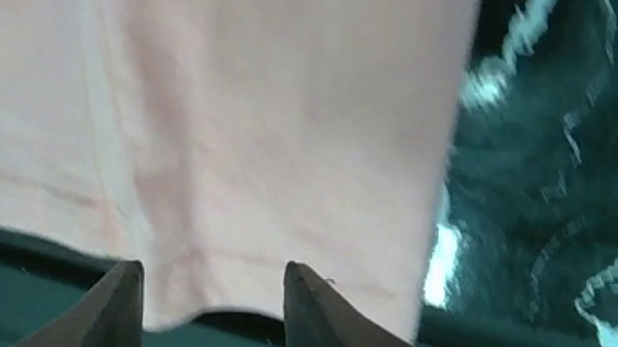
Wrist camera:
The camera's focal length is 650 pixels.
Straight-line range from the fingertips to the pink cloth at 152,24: 3.2 in.
